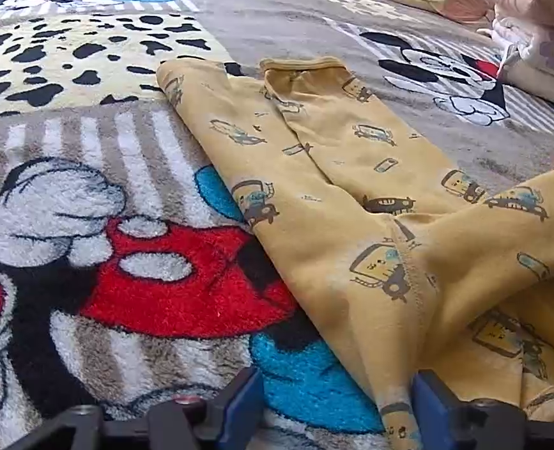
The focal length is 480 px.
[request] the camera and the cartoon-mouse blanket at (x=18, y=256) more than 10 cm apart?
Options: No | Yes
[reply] Yes
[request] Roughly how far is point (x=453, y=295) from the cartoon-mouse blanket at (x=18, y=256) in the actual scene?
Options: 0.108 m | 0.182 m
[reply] 0.182 m
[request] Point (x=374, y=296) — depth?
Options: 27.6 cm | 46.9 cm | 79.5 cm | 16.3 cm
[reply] 16.3 cm
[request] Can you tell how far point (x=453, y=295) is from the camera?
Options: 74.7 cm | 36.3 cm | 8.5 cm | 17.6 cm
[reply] 17.6 cm
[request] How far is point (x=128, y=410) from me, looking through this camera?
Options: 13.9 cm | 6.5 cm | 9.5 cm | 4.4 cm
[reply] 13.9 cm
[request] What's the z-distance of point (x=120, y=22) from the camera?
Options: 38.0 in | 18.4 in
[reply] 18.4 in
